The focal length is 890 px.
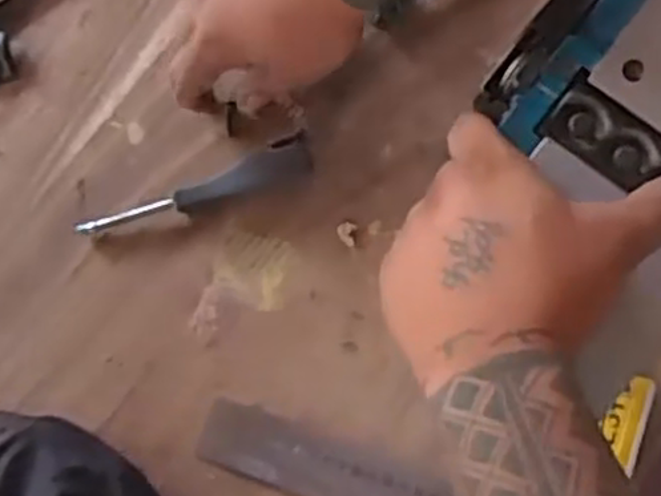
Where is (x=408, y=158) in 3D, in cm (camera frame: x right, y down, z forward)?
(5.0, -5.7, 56.6)

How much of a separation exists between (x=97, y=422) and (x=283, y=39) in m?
0.259

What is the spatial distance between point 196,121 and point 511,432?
347 millimetres

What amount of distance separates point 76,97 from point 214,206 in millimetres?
122

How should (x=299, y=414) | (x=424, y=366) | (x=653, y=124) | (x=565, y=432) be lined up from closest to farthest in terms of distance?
(x=565, y=432) → (x=424, y=366) → (x=653, y=124) → (x=299, y=414)

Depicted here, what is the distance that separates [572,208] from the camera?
1.180 ft

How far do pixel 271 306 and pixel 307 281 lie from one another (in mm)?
27

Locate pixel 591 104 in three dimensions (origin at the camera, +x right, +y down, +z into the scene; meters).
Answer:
(0.122, -0.067, 0.401)

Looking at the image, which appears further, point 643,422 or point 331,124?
point 331,124

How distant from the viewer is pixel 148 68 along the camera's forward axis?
604 mm

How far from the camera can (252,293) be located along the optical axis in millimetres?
574

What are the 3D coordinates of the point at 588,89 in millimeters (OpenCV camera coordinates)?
(120, -74, 401)

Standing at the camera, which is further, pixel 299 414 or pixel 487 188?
pixel 299 414

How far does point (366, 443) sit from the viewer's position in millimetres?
546

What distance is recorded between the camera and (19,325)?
593mm

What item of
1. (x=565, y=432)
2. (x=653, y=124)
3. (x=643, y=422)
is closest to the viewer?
(x=565, y=432)

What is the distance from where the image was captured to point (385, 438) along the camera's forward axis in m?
0.545

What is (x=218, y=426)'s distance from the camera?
564 millimetres

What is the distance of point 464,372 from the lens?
0.338 m

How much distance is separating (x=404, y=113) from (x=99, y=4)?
223mm

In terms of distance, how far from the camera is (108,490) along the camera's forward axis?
539mm

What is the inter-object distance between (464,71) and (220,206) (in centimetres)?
18.1
